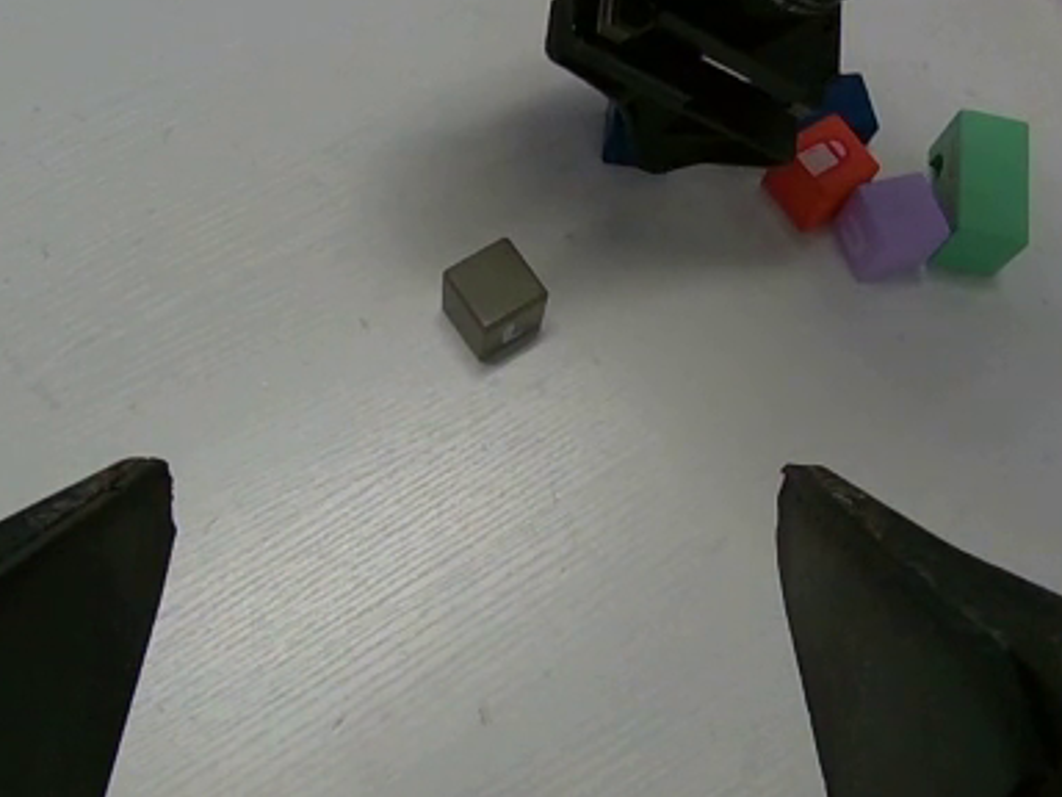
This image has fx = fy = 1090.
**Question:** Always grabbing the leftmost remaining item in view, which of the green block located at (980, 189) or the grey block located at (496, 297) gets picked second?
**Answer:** the green block

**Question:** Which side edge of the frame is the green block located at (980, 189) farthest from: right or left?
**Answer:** left

